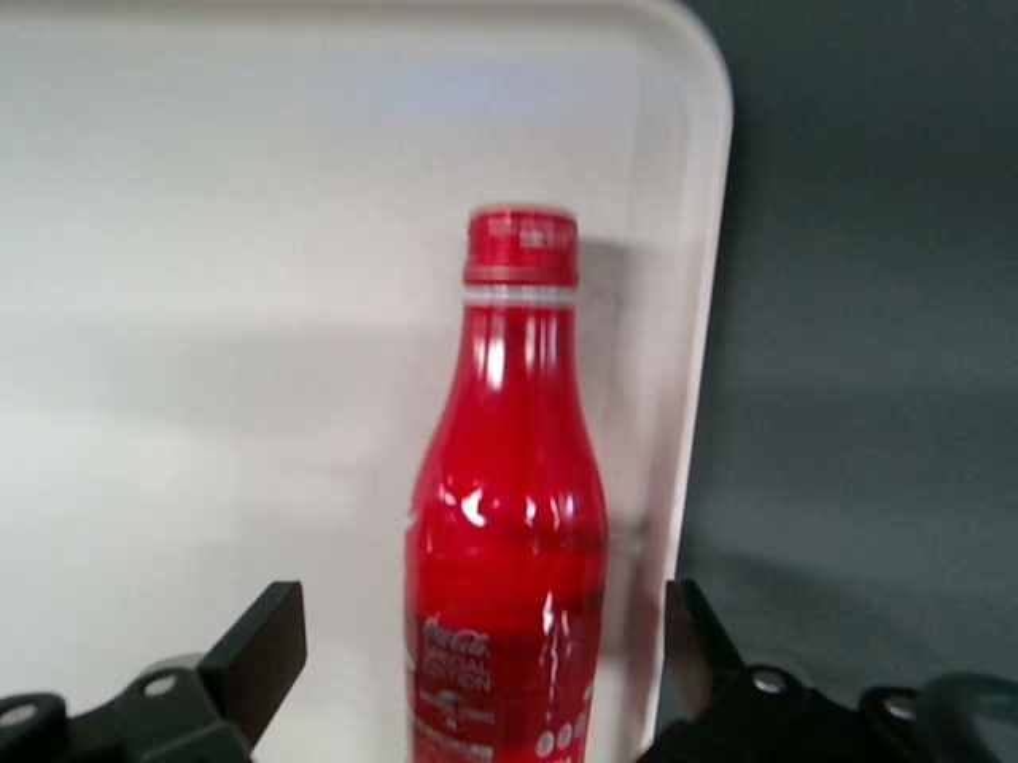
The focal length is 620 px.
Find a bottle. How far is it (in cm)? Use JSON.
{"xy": [505, 525], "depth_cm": 14.9}
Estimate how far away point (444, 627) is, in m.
0.155
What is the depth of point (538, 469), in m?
0.151
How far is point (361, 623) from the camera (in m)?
0.205
